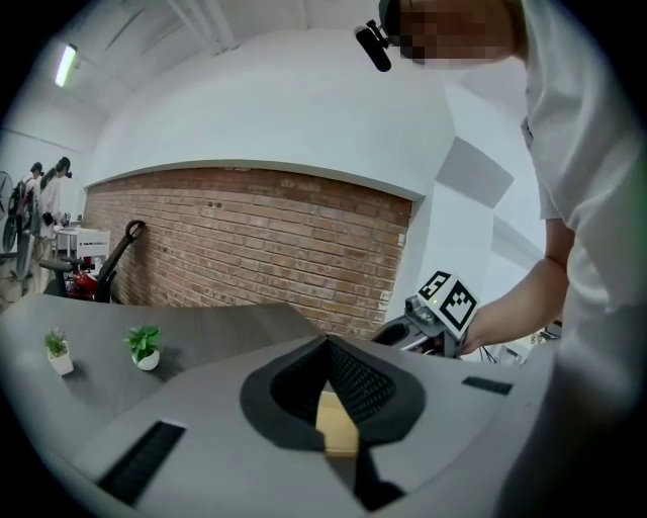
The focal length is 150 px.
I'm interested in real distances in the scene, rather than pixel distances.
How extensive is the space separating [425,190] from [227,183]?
3.482 feet

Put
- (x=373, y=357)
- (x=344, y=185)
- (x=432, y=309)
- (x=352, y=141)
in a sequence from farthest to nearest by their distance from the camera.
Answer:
(x=344, y=185), (x=352, y=141), (x=432, y=309), (x=373, y=357)

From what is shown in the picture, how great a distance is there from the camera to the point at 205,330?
1.250 feet

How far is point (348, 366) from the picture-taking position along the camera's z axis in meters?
0.077

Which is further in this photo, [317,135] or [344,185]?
[344,185]

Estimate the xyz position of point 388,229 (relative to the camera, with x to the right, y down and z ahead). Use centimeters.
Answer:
(34.2, -16.2, 75.2)

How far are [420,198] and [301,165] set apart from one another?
582mm

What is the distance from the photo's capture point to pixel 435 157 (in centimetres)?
54.2

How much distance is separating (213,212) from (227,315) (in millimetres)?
634

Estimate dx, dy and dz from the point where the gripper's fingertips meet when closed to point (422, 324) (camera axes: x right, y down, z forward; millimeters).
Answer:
(138, 41, 82)

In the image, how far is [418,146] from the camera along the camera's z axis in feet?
1.907

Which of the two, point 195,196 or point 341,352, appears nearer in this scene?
point 341,352

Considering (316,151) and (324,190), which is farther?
(324,190)

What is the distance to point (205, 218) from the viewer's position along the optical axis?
782 mm

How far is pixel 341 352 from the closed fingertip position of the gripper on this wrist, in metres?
0.024

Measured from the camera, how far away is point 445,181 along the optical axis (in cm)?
53.3

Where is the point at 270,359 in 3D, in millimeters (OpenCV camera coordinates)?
(-27, 51, 68)

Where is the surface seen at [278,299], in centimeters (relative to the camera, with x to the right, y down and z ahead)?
(-24.3, 21.7, 79.5)

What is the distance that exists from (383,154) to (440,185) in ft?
0.963

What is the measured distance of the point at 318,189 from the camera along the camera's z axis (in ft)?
2.461

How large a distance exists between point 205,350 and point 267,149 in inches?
32.62

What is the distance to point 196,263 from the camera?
802mm

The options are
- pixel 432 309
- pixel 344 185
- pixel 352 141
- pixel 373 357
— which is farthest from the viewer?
pixel 344 185

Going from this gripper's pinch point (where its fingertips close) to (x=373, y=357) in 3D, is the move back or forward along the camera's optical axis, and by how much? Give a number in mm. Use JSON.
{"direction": "back", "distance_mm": 39}

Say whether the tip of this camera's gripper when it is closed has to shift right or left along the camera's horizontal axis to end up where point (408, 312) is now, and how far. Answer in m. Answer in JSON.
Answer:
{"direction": "right", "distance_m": 0.136}

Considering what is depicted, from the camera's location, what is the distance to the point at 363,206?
2.455 feet

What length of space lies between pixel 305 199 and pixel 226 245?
1.689ft
